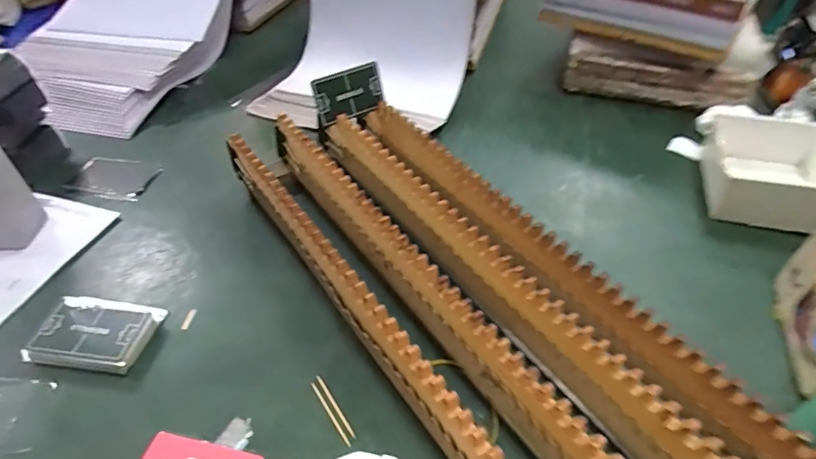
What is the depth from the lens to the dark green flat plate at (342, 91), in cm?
57.4
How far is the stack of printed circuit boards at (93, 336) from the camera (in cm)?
43.4
